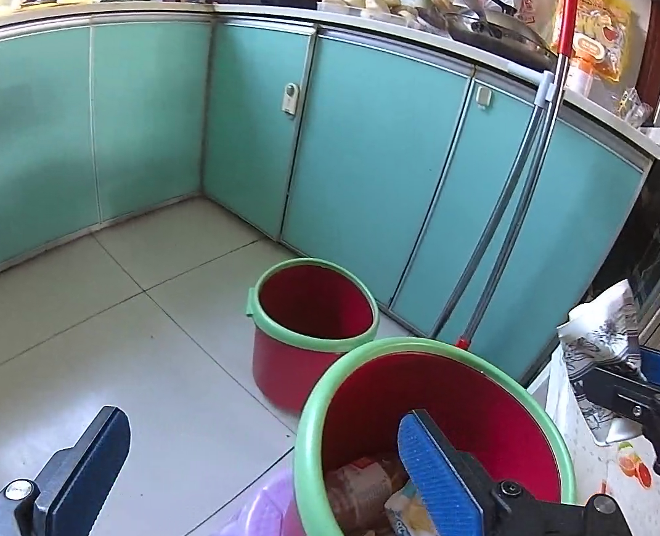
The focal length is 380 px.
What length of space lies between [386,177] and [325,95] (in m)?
0.270

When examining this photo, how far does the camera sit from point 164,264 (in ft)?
3.406

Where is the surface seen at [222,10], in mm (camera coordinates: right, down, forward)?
(-289, -821, 958)

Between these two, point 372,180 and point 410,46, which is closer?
point 410,46

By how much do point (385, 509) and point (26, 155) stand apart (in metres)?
1.112

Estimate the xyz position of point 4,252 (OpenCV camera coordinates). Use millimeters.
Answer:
(-935, -72, 803)

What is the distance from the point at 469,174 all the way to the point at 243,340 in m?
0.657

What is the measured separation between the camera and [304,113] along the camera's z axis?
3.215ft

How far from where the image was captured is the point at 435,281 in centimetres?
93.4

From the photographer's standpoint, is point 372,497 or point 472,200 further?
point 472,200

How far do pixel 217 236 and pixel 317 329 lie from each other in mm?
556

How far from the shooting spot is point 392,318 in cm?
106.6

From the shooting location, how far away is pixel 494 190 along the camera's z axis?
766 mm

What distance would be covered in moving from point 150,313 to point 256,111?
0.666 metres

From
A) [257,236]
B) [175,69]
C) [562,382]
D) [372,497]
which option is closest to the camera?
[372,497]

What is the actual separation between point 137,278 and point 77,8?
0.795 metres

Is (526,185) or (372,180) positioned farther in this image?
(372,180)

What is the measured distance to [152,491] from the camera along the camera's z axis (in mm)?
535

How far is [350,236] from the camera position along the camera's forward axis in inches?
41.26

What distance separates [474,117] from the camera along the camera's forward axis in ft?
2.401

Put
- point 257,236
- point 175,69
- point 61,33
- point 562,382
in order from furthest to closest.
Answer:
point 257,236, point 175,69, point 61,33, point 562,382

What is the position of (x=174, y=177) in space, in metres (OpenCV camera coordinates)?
(-0.546, -0.336, 1.252)

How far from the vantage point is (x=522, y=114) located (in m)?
0.667
